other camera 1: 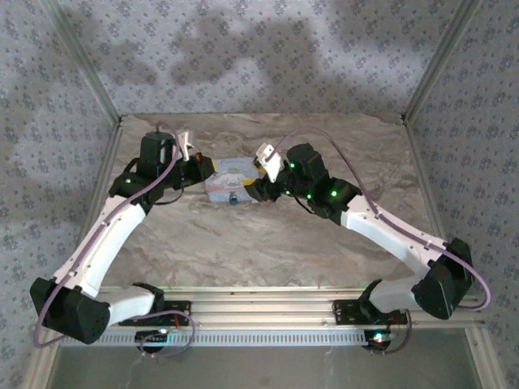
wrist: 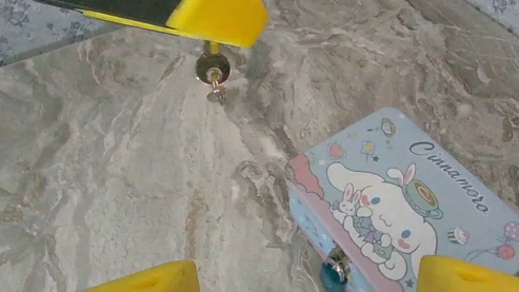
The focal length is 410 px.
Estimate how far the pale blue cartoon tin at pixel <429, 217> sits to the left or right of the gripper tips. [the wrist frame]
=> Right 9.7 centimeters
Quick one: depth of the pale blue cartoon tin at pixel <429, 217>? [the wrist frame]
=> 31.9 centimeters
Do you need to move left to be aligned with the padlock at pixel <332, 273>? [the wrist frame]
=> No
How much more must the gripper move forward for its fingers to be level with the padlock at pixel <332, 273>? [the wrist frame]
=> 18.4 centimeters
